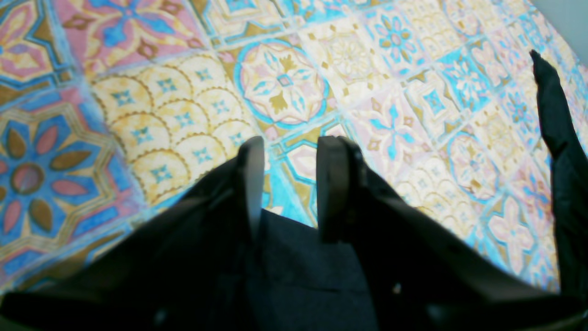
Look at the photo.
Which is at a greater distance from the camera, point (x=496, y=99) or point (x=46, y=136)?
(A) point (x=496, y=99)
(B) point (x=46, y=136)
(A)
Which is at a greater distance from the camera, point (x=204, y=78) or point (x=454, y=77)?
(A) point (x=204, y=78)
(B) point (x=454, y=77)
(B)
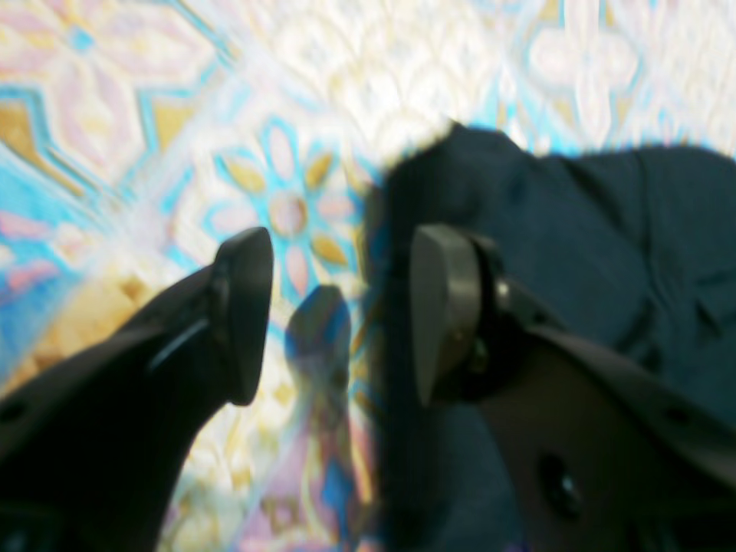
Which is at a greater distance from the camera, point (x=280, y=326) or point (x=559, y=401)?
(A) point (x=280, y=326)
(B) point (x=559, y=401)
(A)
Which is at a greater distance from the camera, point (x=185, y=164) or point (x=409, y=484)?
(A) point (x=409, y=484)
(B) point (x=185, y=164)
(A)
